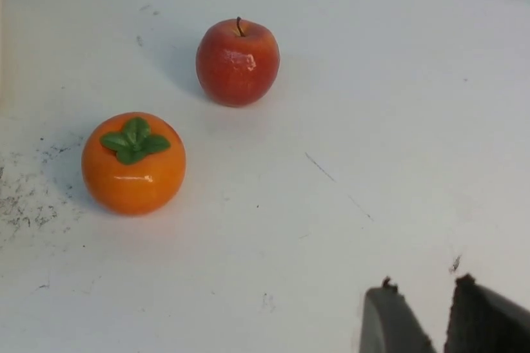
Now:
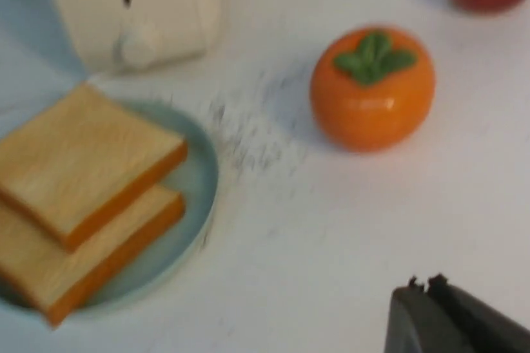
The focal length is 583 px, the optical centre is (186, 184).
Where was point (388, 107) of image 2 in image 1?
[148, 180]
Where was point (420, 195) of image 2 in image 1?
[171, 257]
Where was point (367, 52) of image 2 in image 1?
[130, 135]
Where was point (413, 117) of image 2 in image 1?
[167, 191]
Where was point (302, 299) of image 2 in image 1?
out of view
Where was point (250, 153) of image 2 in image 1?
[26, 215]
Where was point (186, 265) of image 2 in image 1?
out of view
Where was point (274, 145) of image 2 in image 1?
[49, 208]
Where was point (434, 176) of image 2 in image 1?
[183, 240]
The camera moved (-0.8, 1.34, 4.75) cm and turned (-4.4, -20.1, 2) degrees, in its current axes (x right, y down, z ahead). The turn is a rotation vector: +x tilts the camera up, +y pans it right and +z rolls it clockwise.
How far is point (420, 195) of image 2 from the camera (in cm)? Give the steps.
Match in image 1: (171, 257)
Lens distortion: small
With the camera's turn undone = (171, 257) rotated by (4.4, 20.1, -2) degrees = (384, 211)
Disparity in x = 384 - 420 = -36 px
Pixels from centre = 384 - 186 = 198 px
Depth = (focal length × move right - pixels from centre × move ahead) / disparity = (583 × (-0.8) - 198 × 4.75) / (-36) = (-466.4 - 940.5) / (-36) = -1406.9 / (-36) = 39.1 cm
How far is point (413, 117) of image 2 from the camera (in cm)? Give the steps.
Match in image 1: (167, 191)
Lens distortion: small
With the camera's turn undone = (167, 191) rotated by (4.4, 20.1, -2) degrees = (378, 142)
Disparity in x = 378 - 413 = -35 px
Pixels from centre = 378 - 186 = 192 px
Depth = (focal length × move right - pixels from centre × move ahead) / disparity = (583 × (-0.8) - 192 × 4.75) / (-35) = (-466.4 - 912) / (-35) = -1378.4 / (-35) = 39.4 cm
